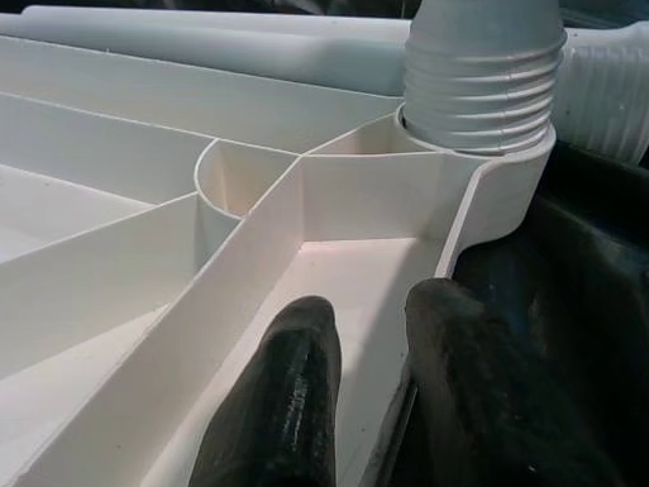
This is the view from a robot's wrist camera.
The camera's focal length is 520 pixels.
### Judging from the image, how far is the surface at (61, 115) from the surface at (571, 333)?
~21.1 cm

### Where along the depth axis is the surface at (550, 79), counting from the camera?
~16.3 cm

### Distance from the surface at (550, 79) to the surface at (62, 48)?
~23.5 cm

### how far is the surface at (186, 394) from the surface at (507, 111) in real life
~12.6 cm

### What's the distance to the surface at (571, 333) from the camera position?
~15.0 cm

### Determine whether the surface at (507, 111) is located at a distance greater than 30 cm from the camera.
No

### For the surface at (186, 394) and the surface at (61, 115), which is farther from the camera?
The surface at (61, 115)

